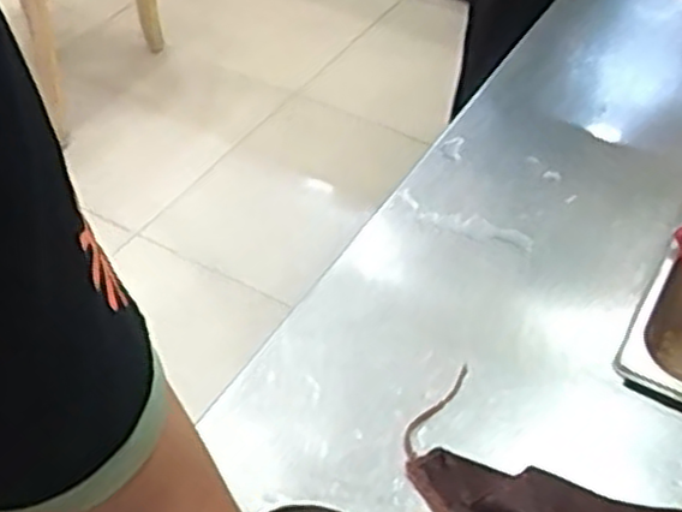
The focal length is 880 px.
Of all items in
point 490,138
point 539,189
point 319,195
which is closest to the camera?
point 539,189

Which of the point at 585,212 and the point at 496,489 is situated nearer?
the point at 496,489

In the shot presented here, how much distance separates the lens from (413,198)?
0.687 m

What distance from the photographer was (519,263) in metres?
0.654

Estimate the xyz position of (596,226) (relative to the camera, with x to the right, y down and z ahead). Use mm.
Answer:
(197, -23, 675)

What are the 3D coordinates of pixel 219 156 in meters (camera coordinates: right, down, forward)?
(-0.290, -0.236, 2.097)

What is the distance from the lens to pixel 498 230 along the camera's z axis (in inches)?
26.22

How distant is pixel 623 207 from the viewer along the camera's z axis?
681 mm

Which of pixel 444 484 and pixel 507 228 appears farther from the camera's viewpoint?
pixel 507 228

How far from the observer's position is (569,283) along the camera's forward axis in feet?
2.122

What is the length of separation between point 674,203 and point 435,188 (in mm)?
186

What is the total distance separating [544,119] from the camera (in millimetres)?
826

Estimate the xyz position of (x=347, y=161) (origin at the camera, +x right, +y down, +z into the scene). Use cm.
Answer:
(1.5, -21.3, 198.2)

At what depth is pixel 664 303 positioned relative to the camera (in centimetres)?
67.1

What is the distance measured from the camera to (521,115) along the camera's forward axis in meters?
0.864

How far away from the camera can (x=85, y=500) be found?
279 mm

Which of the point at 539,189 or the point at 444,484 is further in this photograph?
the point at 539,189

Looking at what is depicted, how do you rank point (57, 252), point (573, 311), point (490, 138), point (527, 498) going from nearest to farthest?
point (57, 252)
point (527, 498)
point (573, 311)
point (490, 138)

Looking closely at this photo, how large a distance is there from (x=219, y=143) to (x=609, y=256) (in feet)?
5.122

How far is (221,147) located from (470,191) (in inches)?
57.87

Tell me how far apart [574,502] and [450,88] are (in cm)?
174.7

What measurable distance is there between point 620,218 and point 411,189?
163 millimetres

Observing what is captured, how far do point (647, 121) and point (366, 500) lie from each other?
52.3cm
